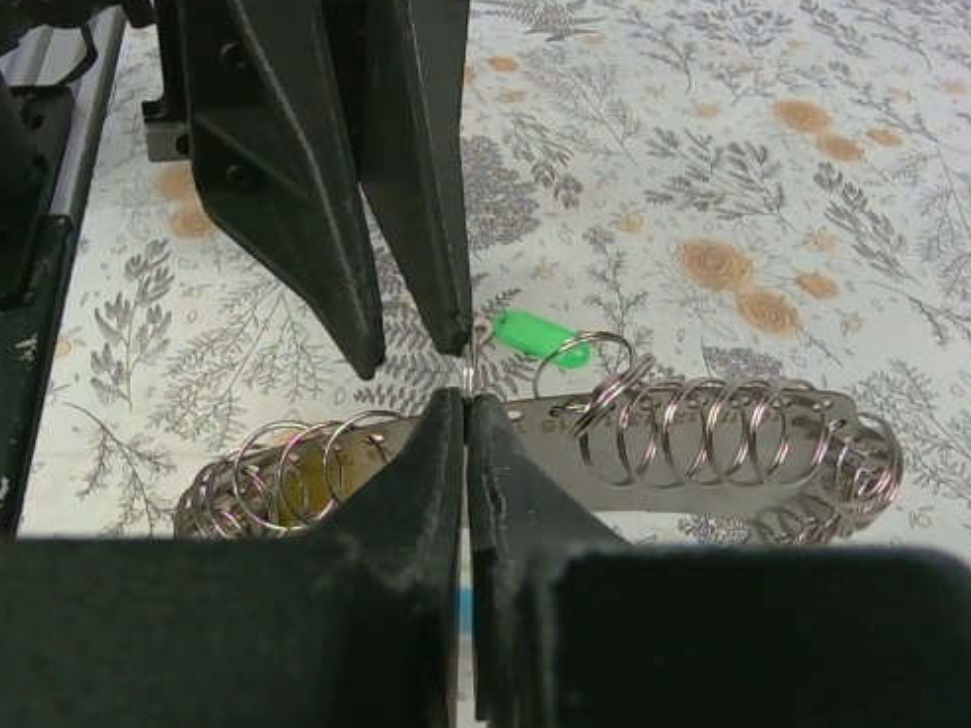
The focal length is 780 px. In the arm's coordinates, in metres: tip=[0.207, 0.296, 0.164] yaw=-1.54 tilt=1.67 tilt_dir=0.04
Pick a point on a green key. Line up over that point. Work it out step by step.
Green key: at (527, 332)
Spot straight below the gripper: (451, 701)
Offset right in the image ≈ 0.031 m
Offset up in the image ≈ 0.166 m
Image right, in the arm's axes = (cos(yaw), sin(yaw)) = (cos(-1.54), sin(-1.54)) = (0.031, -1.000)
Image up, in the arm's axes = (-sin(yaw), cos(yaw)) = (1.000, 0.031)
Move = offset right × image right + offset up × image up = 0.031 × (0.031, -1.000) + 0.166 × (1.000, 0.031) = (0.167, -0.026) m
New position = tip + move = (0.207, 0.296) + (0.167, -0.026) = (0.374, 0.270) m
Length of the move = √(0.167² + (-0.026)²) = 0.169 m
Lined up already (within 0.02 m)? 0.169 ≥ 0.02, so no
